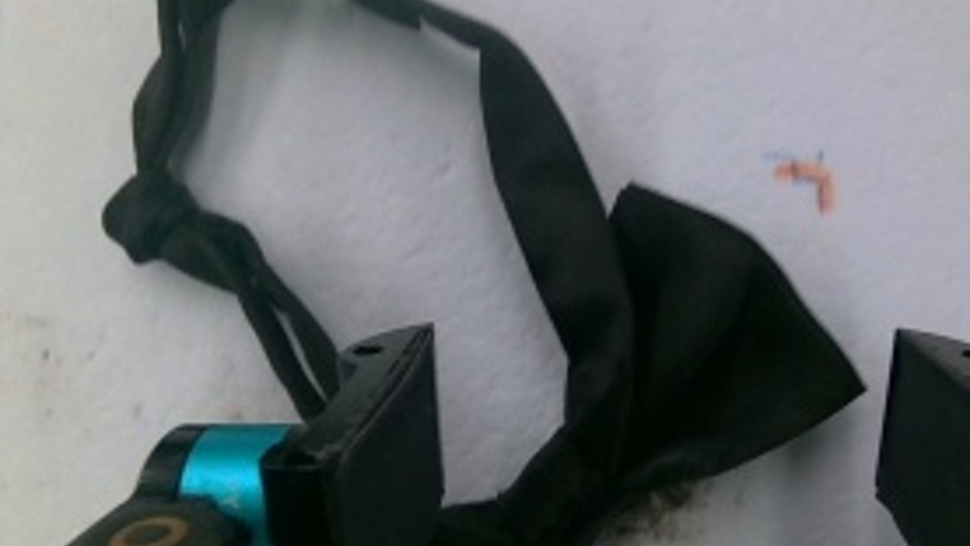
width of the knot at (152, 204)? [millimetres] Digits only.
14
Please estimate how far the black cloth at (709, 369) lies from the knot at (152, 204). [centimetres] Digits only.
9.6
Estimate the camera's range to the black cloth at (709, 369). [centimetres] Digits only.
11.4
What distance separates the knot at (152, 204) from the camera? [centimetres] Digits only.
12.7
